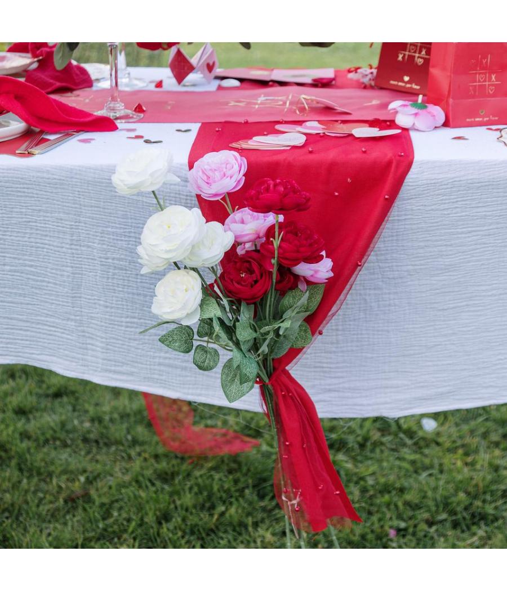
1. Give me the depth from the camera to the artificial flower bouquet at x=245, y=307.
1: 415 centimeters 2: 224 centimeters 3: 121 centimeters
3
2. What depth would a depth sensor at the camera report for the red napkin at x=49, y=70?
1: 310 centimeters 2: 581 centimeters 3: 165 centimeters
3
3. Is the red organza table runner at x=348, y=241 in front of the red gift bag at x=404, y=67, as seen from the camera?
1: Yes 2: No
1
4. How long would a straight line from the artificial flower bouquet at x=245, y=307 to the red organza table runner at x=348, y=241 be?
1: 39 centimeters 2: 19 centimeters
2
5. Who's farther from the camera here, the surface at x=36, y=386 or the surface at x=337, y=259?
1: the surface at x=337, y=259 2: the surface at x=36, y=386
2
